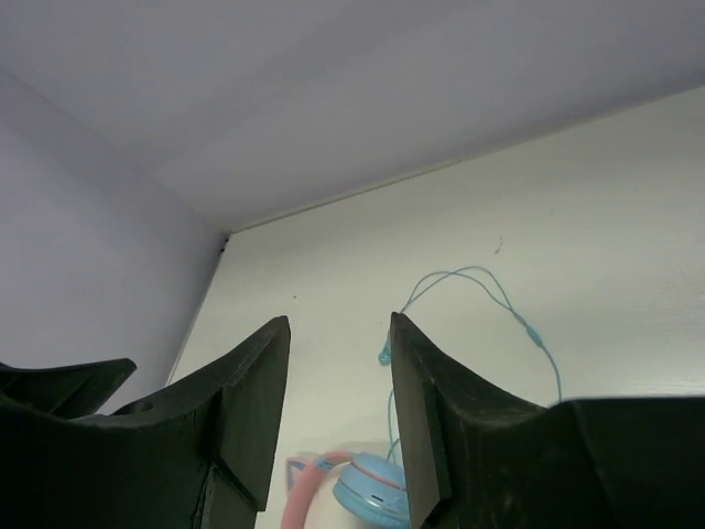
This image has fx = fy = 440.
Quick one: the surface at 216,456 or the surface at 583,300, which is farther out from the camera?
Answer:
The surface at 583,300, it's more distant.
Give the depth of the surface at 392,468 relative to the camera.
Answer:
Looks like 0.428 m.
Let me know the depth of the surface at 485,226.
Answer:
Estimated at 0.603 m.
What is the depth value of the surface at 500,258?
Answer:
The camera is 0.559 m from the surface at 500,258.
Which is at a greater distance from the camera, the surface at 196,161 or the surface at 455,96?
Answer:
The surface at 196,161 is further away.
